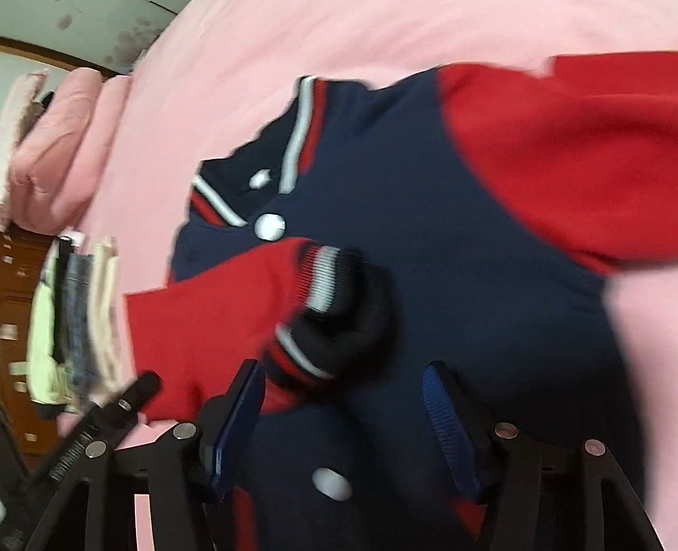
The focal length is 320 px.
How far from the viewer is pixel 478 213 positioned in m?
0.142

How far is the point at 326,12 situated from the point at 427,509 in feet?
1.328

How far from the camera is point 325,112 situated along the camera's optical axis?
0.214m

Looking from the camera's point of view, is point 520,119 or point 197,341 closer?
point 520,119

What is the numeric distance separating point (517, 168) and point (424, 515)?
18.3 centimetres

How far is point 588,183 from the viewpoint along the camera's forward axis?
113mm

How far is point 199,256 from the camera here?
27.1cm

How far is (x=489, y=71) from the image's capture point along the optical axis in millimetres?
148

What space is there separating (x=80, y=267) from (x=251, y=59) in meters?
0.559

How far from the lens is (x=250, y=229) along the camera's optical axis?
0.779ft

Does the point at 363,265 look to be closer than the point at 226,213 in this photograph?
Yes

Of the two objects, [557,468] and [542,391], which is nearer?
[557,468]

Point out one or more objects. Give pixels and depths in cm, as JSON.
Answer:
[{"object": "jacket", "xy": [408, 253], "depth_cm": 16.3}]

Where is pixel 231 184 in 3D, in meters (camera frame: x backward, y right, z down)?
(-0.258, -0.091, -0.078)

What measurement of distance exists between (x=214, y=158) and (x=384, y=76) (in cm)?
19.1

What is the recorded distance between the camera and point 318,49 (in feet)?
0.784

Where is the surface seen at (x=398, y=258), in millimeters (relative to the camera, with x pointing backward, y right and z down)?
(-166, 31, -9)

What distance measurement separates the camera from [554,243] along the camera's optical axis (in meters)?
0.121
